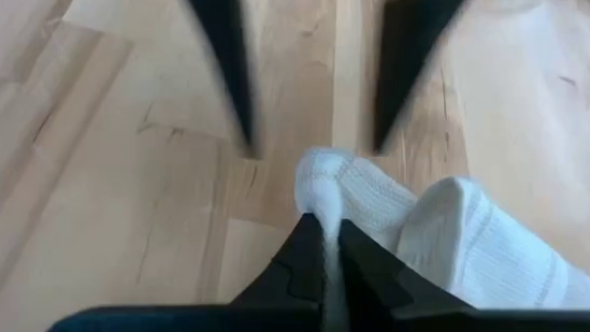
- farther from camera: the surface at <351, 227> or the surface at <563, 125>?
= surface at <563, 125>
- Say the depth of the surface at <142, 179>. Answer in mm.
= 135
- the depth at the surface at <256, 255> (mm)?
= 138
